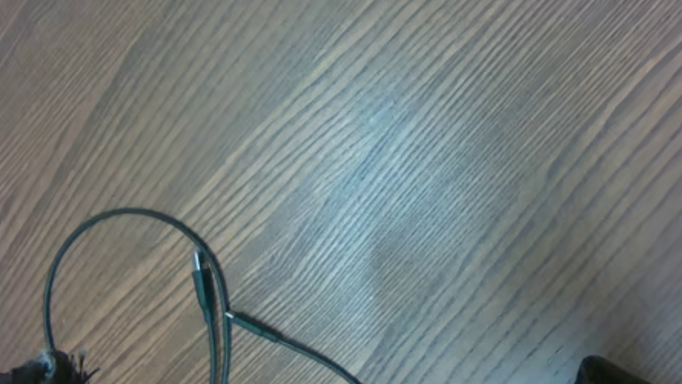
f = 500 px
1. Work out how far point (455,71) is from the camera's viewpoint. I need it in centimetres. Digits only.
33.4
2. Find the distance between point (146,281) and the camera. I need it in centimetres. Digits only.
36.6
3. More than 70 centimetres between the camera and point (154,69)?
no
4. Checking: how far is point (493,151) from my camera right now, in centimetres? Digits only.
32.6
